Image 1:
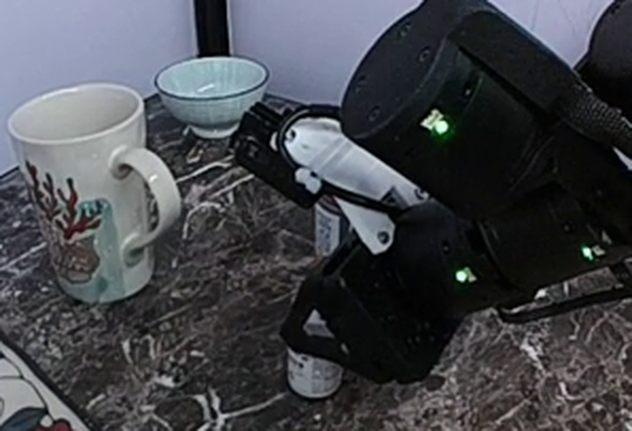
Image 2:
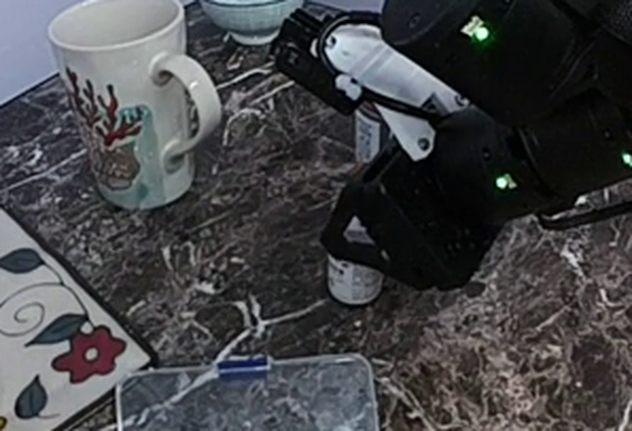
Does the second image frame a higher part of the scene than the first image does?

No.

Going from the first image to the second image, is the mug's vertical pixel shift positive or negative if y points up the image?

Positive.

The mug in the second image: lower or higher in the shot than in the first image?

Higher.

